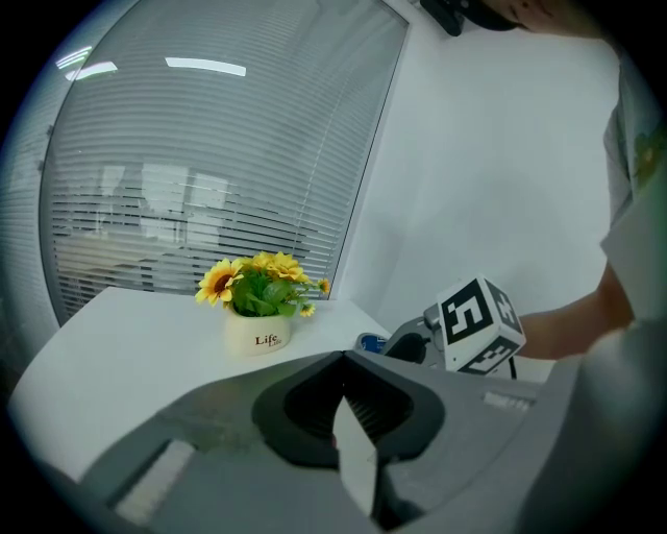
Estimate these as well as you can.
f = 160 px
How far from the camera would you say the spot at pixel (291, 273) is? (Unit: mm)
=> around 298 millimetres
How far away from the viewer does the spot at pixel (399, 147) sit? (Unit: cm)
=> around 47.8 centimetres
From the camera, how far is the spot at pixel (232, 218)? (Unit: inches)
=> around 14.3 inches
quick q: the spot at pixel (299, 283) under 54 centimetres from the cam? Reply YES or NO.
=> YES
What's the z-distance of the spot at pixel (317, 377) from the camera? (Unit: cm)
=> around 7.0 centimetres
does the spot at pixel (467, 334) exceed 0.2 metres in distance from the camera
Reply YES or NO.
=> NO
